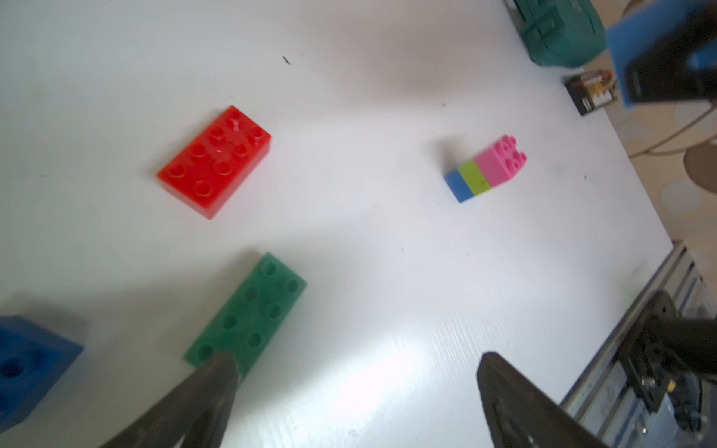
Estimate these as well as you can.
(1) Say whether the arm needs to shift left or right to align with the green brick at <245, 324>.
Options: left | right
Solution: left
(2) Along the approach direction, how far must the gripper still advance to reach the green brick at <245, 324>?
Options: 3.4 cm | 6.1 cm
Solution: 3.4 cm
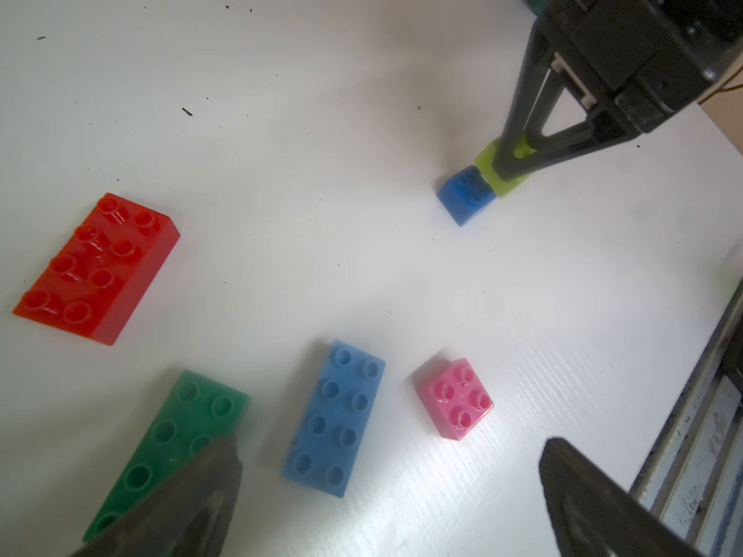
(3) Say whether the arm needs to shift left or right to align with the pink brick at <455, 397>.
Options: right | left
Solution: right
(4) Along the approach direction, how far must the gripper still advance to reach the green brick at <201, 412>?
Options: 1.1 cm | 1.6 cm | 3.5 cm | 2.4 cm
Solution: 3.5 cm
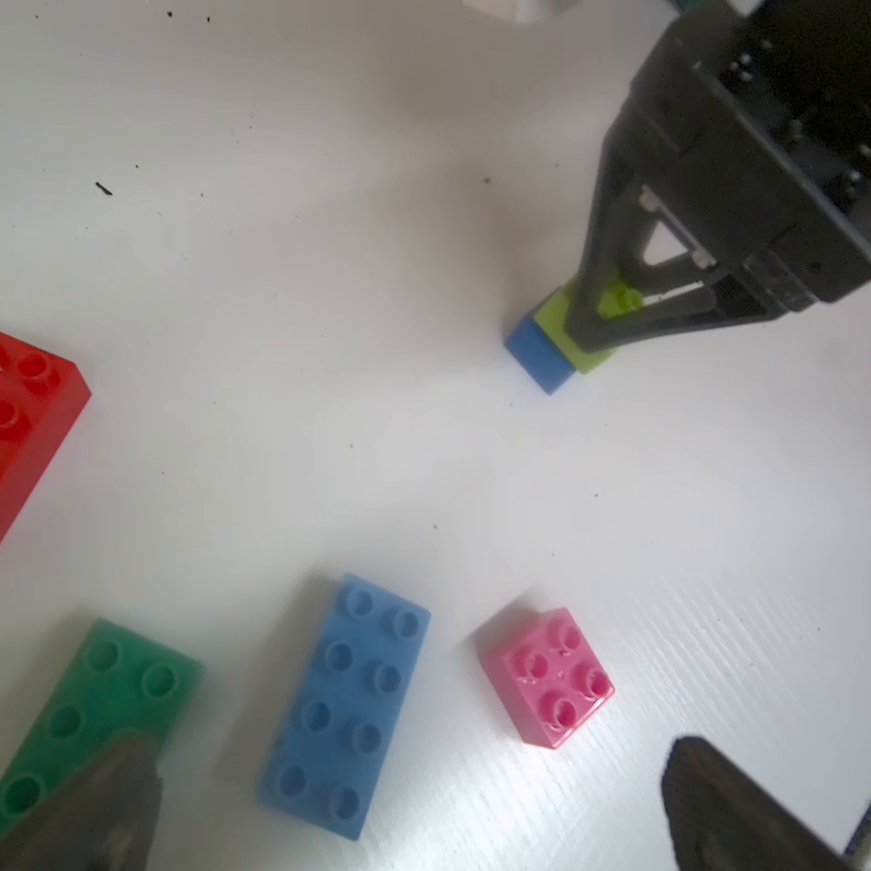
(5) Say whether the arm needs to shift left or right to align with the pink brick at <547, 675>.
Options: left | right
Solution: right
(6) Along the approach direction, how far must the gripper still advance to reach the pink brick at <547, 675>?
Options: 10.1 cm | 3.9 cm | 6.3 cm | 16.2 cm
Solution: 6.3 cm
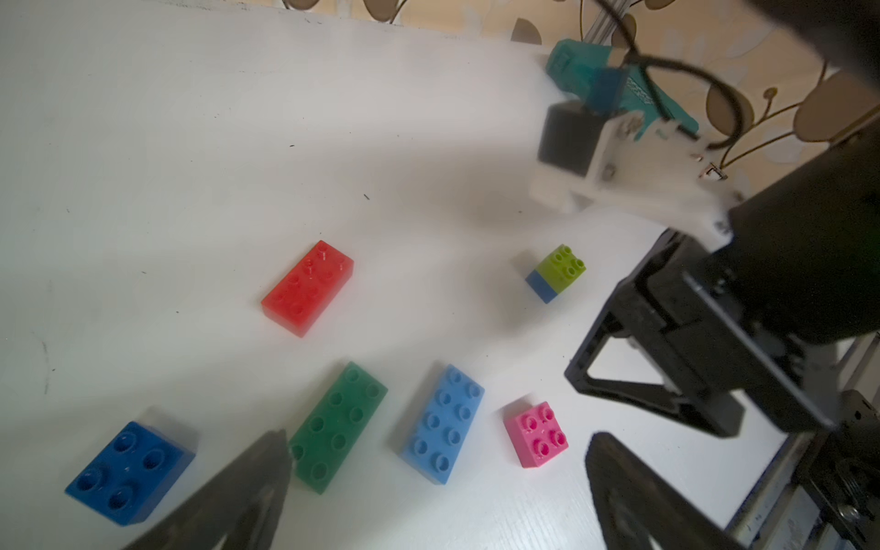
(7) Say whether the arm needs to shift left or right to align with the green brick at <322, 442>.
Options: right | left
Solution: left
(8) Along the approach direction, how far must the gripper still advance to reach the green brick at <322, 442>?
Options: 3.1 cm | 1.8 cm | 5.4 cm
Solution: 5.4 cm
